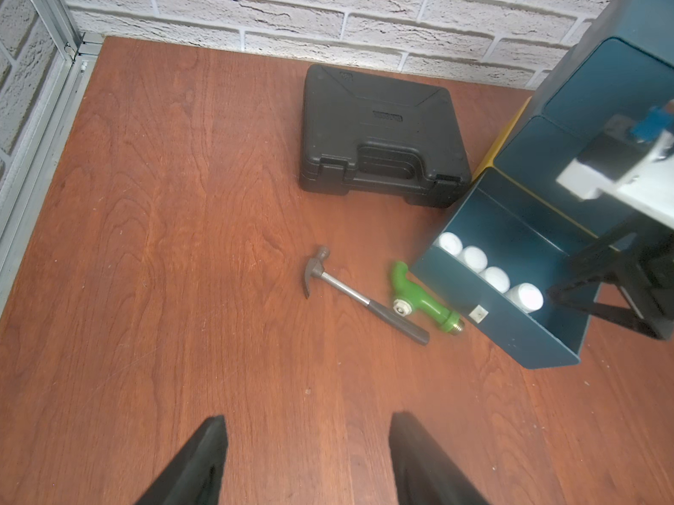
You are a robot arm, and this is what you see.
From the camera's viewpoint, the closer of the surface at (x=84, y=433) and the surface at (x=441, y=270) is the surface at (x=84, y=433).
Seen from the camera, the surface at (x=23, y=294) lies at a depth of 28 cm.
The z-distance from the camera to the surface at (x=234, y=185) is 39 cm.
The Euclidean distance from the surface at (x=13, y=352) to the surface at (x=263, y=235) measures 28 cm.
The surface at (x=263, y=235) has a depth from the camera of 37 cm.
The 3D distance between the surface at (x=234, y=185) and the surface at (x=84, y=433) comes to 30 cm.
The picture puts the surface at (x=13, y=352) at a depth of 26 cm.
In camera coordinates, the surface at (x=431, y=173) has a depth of 39 cm.
